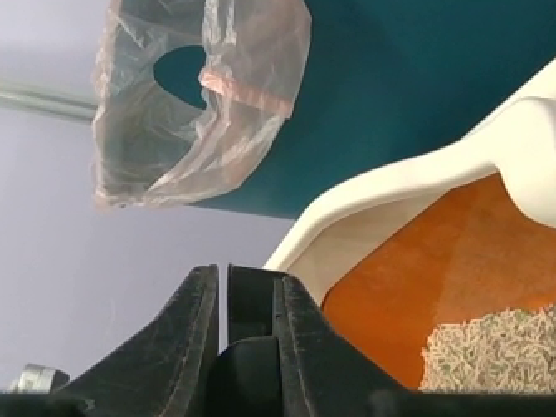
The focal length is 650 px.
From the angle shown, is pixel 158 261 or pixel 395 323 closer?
pixel 395 323

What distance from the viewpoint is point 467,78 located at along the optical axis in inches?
13.80

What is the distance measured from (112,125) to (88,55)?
616 mm

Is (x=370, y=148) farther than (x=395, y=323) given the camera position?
No

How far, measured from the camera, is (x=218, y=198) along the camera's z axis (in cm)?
37.4

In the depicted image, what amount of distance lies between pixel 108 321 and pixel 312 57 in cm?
63.1

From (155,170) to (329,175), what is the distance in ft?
0.315

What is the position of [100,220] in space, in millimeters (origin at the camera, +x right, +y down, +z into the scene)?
(-254, 17, 923)

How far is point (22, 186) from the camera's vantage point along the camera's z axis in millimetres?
914

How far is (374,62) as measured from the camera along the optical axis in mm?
338

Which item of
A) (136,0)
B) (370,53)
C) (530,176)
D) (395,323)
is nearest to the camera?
(530,176)

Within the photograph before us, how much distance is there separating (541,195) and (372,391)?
134 millimetres

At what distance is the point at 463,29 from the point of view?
35.1 cm

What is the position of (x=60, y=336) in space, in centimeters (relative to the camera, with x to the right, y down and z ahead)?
(-28.5, 16.7, 84.0)

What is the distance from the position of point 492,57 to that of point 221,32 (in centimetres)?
15.2

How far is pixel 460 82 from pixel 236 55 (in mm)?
127

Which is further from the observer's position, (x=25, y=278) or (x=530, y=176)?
(x=25, y=278)

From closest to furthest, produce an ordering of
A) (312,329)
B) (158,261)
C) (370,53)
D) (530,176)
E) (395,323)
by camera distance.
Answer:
(312,329) < (530,176) < (370,53) < (395,323) < (158,261)

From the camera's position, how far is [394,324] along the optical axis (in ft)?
1.610

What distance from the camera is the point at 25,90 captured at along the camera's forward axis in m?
0.951

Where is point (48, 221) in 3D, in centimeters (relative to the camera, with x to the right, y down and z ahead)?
(-32.2, 1.9, 90.2)

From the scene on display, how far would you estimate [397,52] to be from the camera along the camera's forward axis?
34.1 cm

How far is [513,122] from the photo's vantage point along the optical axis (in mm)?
209
